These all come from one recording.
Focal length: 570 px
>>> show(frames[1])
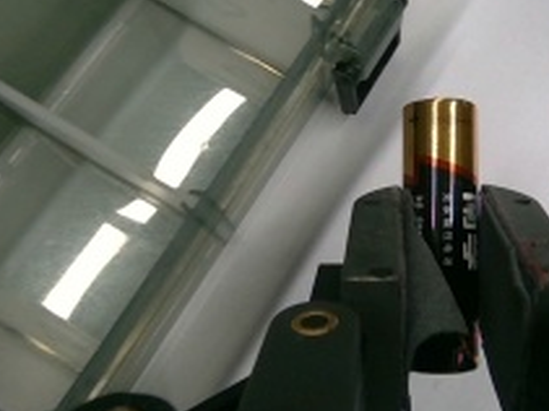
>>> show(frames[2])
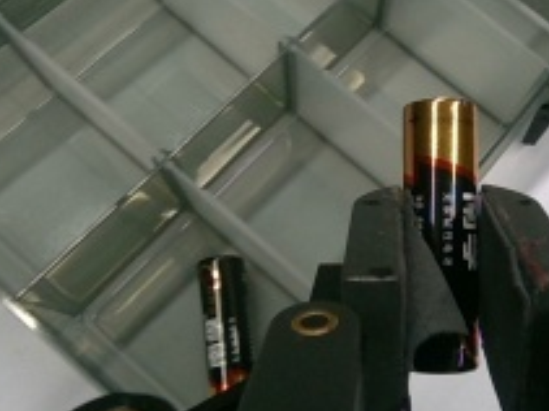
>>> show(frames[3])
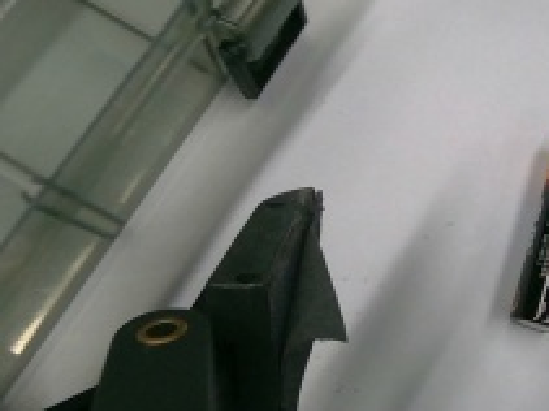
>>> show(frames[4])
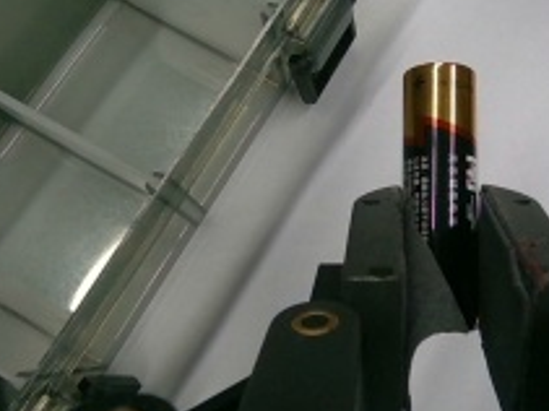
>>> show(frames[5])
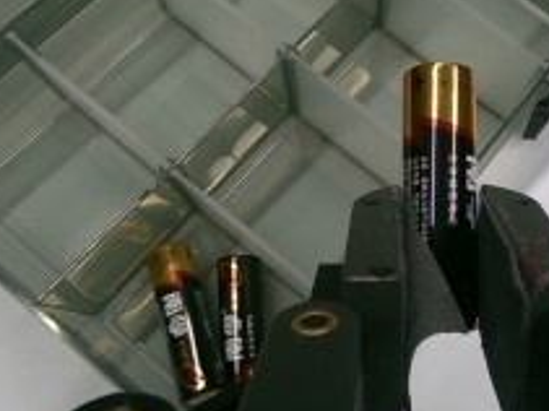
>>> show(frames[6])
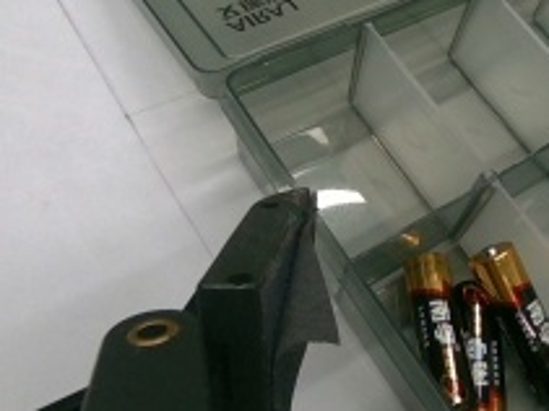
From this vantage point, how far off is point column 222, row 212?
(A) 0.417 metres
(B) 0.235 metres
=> B
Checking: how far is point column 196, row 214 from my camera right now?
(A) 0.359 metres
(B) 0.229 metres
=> B
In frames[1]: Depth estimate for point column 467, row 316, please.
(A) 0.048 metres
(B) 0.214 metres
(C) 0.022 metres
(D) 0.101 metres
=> D
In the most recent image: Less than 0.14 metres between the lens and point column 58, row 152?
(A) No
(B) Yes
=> A
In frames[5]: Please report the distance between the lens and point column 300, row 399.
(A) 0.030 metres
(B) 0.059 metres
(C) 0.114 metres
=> B
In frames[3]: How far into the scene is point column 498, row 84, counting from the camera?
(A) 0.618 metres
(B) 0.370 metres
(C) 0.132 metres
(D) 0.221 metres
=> D
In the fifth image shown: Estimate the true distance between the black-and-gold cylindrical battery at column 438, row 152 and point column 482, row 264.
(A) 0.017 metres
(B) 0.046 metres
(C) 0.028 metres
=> C
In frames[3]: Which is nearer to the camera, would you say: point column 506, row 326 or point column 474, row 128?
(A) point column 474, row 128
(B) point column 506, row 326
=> B
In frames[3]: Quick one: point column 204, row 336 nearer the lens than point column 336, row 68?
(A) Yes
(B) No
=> A
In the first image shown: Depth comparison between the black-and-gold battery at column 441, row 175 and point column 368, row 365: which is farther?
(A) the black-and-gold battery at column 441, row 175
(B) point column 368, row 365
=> A
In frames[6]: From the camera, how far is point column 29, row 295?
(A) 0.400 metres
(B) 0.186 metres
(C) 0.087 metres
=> B
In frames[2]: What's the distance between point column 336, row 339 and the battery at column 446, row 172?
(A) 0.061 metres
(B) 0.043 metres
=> A
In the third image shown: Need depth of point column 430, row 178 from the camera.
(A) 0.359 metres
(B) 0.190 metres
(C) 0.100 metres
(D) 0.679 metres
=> B
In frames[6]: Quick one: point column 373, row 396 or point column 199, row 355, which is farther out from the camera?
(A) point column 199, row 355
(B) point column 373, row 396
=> B
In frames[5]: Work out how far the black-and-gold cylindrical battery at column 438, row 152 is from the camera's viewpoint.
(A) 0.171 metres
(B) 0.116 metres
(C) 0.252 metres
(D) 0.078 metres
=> B
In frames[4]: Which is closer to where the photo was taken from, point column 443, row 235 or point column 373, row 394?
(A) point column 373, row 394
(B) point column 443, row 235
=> A
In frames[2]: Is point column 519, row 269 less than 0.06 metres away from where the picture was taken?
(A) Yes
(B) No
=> B
